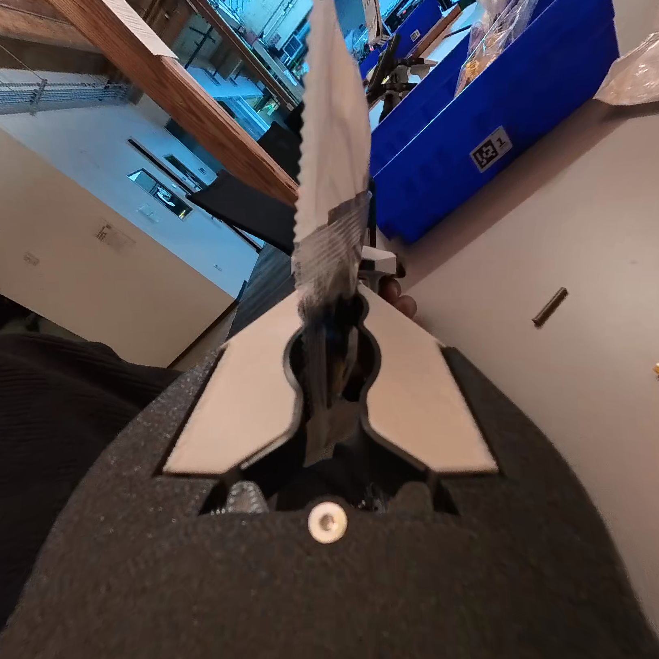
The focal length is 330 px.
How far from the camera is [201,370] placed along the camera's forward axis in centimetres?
8.9

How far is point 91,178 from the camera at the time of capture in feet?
11.96

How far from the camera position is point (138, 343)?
458.8 cm

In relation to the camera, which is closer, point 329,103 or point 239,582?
point 239,582

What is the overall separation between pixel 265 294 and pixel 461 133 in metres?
3.48

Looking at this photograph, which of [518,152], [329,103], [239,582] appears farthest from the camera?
[518,152]

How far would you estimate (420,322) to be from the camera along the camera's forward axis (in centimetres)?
32.3

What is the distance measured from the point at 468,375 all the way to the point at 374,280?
0.474ft

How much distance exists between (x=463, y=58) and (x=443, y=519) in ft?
2.00

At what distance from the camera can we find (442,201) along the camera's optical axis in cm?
38.4

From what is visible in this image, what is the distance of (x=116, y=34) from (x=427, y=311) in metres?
1.90

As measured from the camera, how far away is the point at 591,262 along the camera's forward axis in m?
0.22

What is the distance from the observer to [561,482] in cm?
6.2

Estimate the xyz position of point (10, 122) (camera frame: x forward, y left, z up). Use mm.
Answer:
(3240, 3168, 2066)

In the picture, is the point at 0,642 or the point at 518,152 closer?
the point at 0,642

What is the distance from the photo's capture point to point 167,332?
4.53 m

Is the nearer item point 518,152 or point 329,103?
point 329,103

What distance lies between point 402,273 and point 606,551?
0.728 ft

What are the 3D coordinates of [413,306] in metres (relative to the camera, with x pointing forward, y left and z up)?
(0.296, -0.077, 0.023)

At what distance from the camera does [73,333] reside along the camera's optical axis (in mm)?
4626

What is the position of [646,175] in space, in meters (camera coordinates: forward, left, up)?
(0.229, -0.233, 0.114)

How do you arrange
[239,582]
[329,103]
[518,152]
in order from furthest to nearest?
[518,152], [329,103], [239,582]
